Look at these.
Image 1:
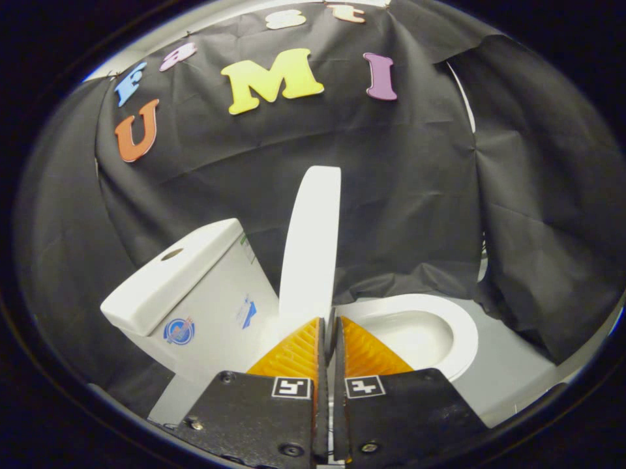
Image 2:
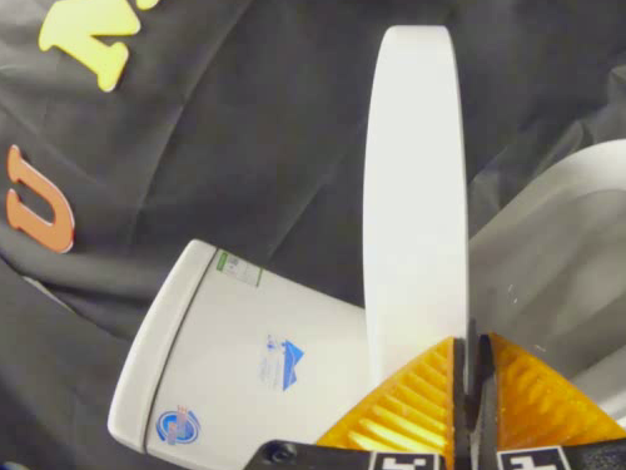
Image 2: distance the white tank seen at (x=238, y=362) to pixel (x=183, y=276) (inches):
5.7
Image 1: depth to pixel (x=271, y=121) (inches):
28.8
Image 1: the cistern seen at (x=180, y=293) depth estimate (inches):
8.6
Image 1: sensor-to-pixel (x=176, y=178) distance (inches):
31.7
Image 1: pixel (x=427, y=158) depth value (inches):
31.2
